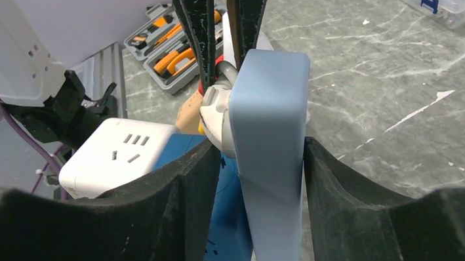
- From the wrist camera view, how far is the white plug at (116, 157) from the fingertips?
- 95 millimetres
